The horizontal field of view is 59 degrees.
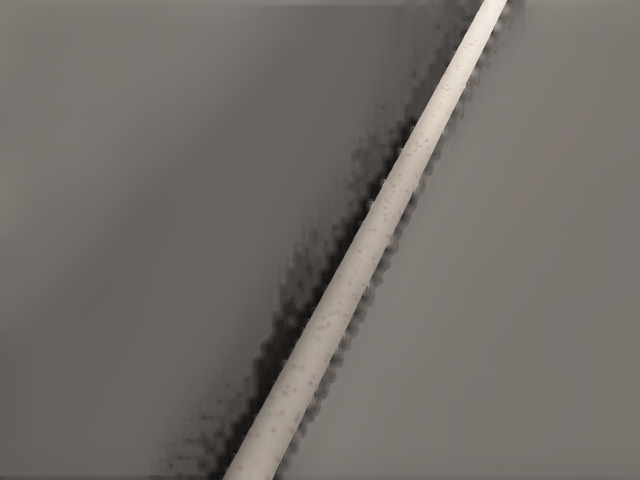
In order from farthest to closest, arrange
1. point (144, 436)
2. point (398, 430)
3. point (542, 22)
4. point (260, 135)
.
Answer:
point (144, 436)
point (260, 135)
point (542, 22)
point (398, 430)

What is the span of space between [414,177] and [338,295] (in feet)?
1.48

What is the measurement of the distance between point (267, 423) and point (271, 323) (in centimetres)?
55.3

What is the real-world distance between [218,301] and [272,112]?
0.389ft

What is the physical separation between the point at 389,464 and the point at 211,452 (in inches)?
23.90

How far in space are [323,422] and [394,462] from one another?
0.772ft

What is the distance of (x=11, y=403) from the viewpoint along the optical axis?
143 millimetres

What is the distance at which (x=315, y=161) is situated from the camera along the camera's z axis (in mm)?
388

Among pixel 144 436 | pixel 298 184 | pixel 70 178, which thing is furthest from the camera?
pixel 298 184

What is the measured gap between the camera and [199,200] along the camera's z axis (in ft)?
0.67

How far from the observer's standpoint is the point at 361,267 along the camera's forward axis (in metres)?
1.33

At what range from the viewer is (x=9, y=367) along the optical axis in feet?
0.44

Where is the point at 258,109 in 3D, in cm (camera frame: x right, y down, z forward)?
(-2.4, -5.0, 21.8)

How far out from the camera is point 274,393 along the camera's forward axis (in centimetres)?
111.7

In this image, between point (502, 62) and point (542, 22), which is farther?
point (502, 62)

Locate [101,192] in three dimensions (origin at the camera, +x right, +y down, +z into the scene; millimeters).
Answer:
(-52, -11, 136)

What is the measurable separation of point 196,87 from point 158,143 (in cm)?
2.0

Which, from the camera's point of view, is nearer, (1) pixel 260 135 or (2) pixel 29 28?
(2) pixel 29 28

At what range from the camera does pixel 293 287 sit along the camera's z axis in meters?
0.63

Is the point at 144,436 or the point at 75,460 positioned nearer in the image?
the point at 75,460

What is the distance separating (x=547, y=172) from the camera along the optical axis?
0.07 m

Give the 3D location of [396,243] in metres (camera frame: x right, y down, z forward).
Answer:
(0.086, 0.004, 0.637)

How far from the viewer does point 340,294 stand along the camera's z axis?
4.198 feet
